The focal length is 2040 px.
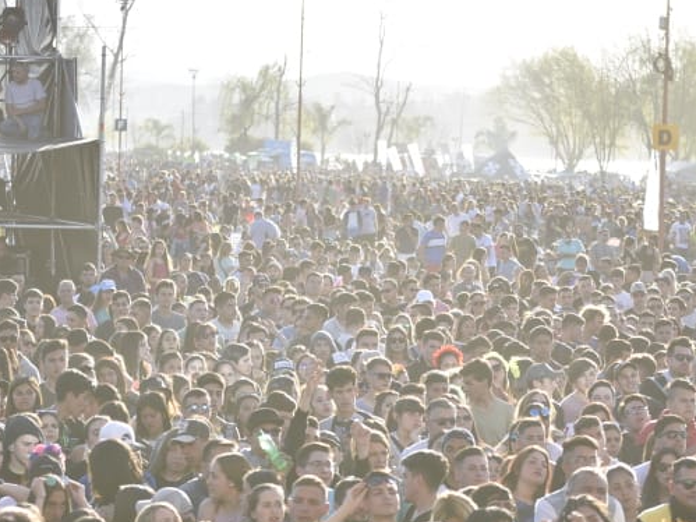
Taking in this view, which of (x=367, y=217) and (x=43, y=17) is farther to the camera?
(x=367, y=217)

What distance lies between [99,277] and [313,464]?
444 inches

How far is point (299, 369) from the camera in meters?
15.4

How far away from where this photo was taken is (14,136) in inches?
865

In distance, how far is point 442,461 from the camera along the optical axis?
9.42 meters

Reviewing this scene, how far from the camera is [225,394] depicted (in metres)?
12.6

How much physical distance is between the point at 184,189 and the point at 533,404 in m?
33.7

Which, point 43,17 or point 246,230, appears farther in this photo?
point 246,230

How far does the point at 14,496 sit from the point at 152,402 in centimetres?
219

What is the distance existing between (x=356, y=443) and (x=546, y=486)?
1190 mm

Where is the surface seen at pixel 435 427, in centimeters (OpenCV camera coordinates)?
(49, 93, 1138)

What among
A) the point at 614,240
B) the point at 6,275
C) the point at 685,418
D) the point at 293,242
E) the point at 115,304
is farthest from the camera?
the point at 614,240

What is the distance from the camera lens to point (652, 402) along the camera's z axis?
13.8m

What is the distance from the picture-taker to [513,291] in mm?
21231

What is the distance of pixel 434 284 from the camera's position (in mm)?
20966

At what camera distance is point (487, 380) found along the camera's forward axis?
13.0 m

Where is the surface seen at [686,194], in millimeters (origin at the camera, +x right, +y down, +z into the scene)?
(11340, -2217, 67747)

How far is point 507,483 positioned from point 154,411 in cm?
248

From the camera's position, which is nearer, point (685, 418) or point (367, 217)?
point (685, 418)

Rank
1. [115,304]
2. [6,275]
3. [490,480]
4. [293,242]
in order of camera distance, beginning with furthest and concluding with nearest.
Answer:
[293,242]
[6,275]
[115,304]
[490,480]

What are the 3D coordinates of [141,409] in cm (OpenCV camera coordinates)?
(-117, 85, 1165)

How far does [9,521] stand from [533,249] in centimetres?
2402

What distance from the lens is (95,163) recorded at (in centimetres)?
2150
